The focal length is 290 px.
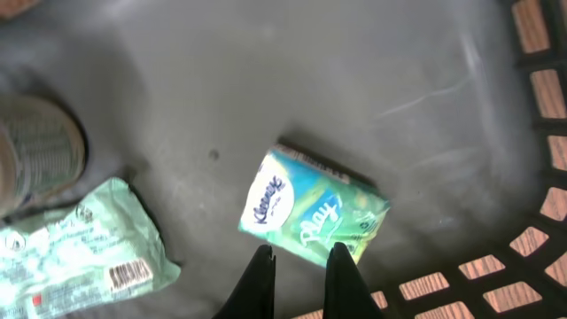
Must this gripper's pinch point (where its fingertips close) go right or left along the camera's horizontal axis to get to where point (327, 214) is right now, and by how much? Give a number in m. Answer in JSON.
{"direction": "right", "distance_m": 0.024}

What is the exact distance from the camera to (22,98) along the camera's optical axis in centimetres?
16.9

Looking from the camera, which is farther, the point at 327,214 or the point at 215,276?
the point at 215,276

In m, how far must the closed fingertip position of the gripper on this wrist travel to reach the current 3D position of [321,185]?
0.07

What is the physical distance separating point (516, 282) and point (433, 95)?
10.8cm

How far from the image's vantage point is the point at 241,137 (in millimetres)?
183

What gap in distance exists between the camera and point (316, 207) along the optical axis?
158 millimetres

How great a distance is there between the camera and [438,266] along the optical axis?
7.00 inches

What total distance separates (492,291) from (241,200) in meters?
0.15

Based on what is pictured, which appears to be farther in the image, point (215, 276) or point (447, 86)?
point (215, 276)

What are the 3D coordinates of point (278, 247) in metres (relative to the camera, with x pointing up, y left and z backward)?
(-0.057, 0.004, -0.190)

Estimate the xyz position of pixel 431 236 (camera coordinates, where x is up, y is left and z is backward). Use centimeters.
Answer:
(-4.9, -9.4, -18.5)

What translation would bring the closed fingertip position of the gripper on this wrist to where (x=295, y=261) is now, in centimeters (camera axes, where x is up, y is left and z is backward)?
(0.8, -0.4, 2.2)

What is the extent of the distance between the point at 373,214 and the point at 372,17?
0.11 metres

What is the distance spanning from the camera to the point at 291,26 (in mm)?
168

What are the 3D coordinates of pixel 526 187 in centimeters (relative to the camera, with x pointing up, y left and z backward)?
(-1.6, -14.1, -16.6)

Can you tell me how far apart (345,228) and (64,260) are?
0.18 m

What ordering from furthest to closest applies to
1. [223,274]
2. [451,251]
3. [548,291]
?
1. [223,274]
2. [451,251]
3. [548,291]

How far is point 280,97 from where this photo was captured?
0.18 metres

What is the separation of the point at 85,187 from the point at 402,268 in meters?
0.22

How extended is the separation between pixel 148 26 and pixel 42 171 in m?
0.10

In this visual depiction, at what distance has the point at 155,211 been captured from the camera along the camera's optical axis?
0.647ft

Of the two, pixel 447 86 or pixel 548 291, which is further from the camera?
pixel 447 86

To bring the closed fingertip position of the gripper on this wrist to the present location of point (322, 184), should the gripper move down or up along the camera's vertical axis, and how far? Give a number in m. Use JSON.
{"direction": "up", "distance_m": 0.021}

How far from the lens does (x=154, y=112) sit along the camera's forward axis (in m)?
0.18

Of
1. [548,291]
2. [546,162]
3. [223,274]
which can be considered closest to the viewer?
[548,291]

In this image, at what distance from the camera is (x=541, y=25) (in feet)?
0.43
